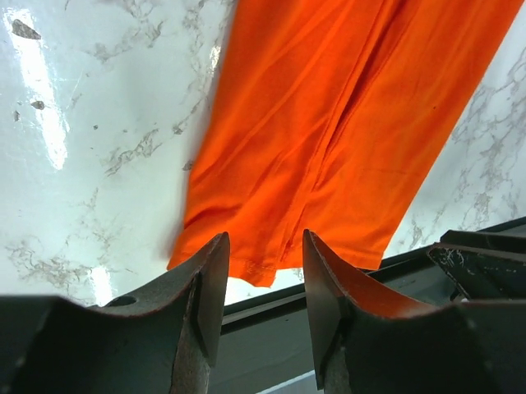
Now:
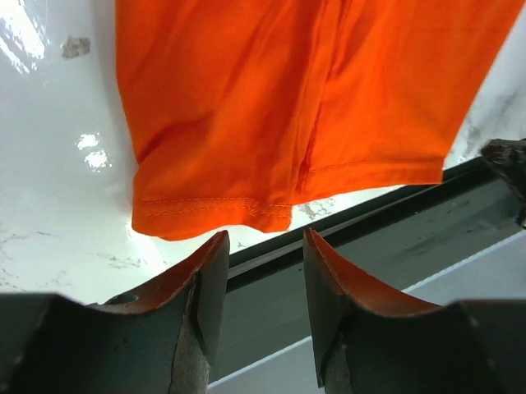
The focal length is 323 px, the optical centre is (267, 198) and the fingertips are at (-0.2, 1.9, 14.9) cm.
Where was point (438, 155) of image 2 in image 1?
[379, 248]
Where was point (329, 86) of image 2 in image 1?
[312, 195]
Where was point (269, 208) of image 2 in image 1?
[262, 269]
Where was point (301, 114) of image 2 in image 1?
[292, 210]
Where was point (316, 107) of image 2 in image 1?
[302, 206]
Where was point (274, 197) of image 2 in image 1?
[266, 262]
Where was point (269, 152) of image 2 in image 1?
[268, 231]
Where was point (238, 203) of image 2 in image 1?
[241, 263]
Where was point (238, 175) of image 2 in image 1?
[245, 243]
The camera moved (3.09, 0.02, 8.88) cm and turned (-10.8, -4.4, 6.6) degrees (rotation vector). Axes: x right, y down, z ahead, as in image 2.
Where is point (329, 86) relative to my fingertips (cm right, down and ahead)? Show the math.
In image 1: (312, 195)
Lens distortion: small
With the camera's turn undone = (312, 195) rotated by (10.8, 4.4, -6.6) degrees = (335, 126)
Disparity in y = 126 - 86 = 40 px
Pixels from centre = 126 - 198 = -72 px
Depth = (focal length * move down - pixels from centre * move ahead) / disparity = (323 * 0.02 - (-72) * 8.88) / 40 = (6.46 - (-639.36)) / 40 = 645.82 / 40 = 16.1 cm
Right of the camera = (x - centre x) * depth / focal length = (329 - 267) * 16.1 / 323 = 3.1 cm
Down from the camera = (y - centre y) * depth / focal length = (86 - 198) * 16.1 / 323 = -5.6 cm
Offset = (right, down, depth) - fingertips = (3.1, -5.6, 16.1) - (-0.2, 1.9, 14.9) = (3.3, -7.5, 1.2) cm
Is that point where the fingertips would close? no
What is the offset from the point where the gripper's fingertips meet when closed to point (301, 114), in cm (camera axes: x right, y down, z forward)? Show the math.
In image 1: (292, 210)
Lens distortion: small
With the camera's turn undone = (292, 210) rotated by (10.8, 4.4, -6.6) degrees = (315, 144)
Disparity in y = 144 - 114 = 30 px
Pixels from centre = 144 - 198 = -54 px
Depth = (focal length * move down - pixels from centre * move ahead) / disparity = (323 * 0.02 - (-54) * 8.88) / 30 = (6.46 - (-479.52)) / 30 = 485.98 / 30 = 16.2 cm
Right of the camera = (x - centre x) * depth / focal length = (301 - 267) * 16.2 / 323 = 1.7 cm
Down from the camera = (y - centre y) * depth / focal length = (114 - 198) * 16.2 / 323 = -4.2 cm
Offset = (right, down, depth) - fingertips = (1.7, -4.2, 16.2) - (-0.2, 1.9, 14.9) = (1.9, -6.1, 1.3) cm
Is that point where the fingertips would close? no
